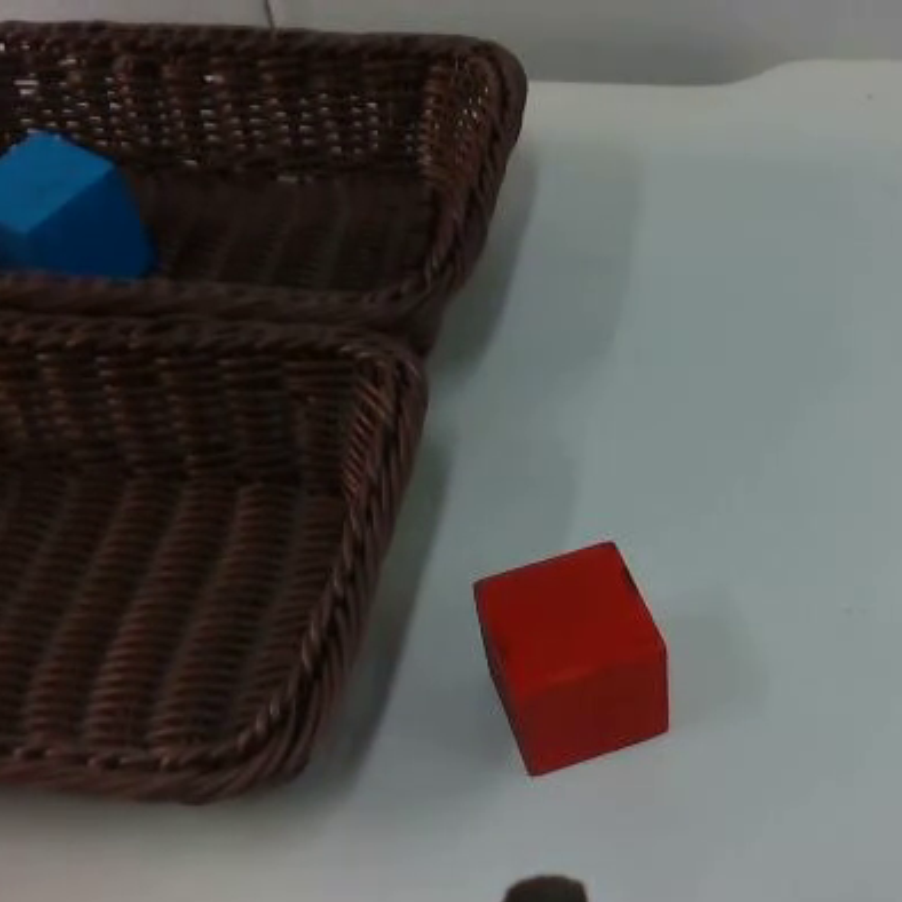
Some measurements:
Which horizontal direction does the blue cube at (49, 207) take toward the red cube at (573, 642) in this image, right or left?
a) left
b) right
b
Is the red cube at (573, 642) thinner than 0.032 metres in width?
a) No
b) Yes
a
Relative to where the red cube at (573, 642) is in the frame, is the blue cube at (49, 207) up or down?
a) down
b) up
b
